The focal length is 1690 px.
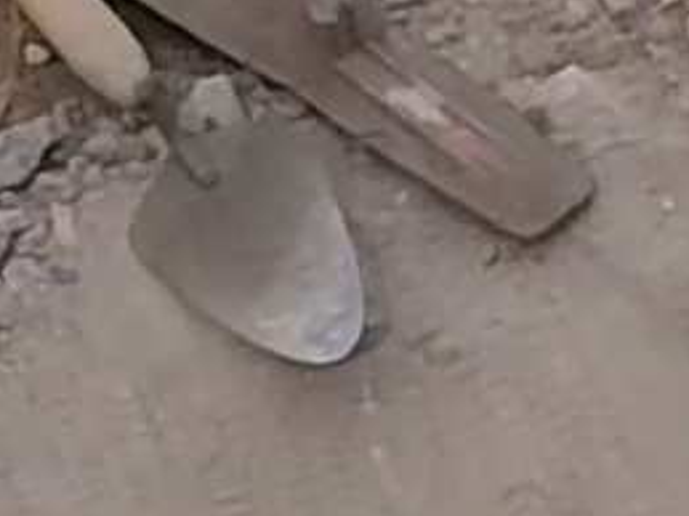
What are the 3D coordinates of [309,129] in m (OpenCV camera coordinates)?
(-0.016, -0.059, 0.782)

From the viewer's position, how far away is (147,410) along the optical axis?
2.344 feet

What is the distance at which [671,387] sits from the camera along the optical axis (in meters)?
0.726

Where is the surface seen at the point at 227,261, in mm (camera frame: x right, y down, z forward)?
(-52, 2, 746)

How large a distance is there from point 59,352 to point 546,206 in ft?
0.741

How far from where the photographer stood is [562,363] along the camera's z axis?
0.725 metres

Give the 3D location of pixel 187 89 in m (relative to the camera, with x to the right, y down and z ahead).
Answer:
(-0.074, -0.079, 0.799)

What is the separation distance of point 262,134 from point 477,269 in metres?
0.121

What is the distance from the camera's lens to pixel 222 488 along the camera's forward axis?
27.31 inches

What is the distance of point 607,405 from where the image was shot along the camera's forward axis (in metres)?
0.717

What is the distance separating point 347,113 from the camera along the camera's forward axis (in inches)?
30.92

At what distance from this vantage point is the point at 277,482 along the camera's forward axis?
695 mm

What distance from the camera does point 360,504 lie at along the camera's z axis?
69.1 cm

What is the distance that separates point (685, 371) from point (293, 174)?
195 millimetres

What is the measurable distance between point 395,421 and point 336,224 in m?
0.088

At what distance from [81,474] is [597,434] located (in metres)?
0.217

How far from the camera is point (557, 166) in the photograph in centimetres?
77.3

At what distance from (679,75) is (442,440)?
9.29 inches
